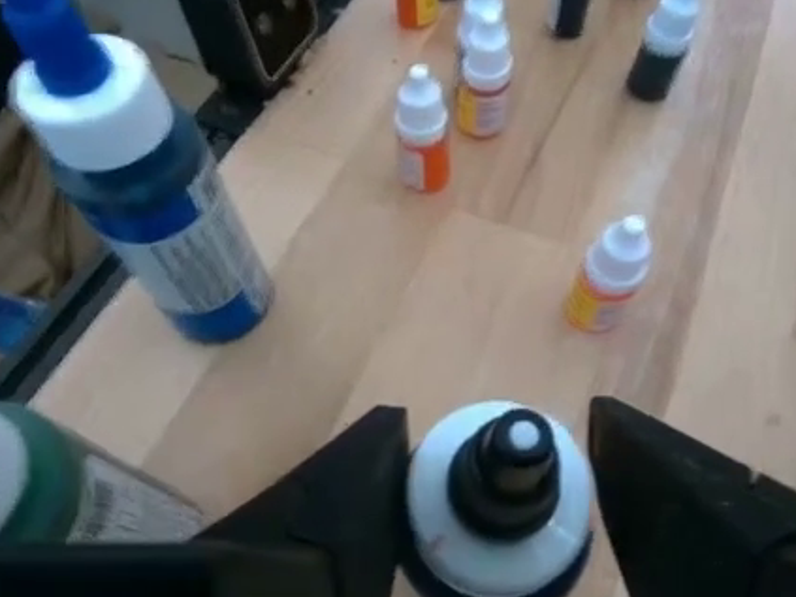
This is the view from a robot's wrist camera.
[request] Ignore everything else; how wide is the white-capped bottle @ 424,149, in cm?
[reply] 1.7 cm.
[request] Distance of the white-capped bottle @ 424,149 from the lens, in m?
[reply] 0.215 m.
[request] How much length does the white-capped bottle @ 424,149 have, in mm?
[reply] 46 mm.
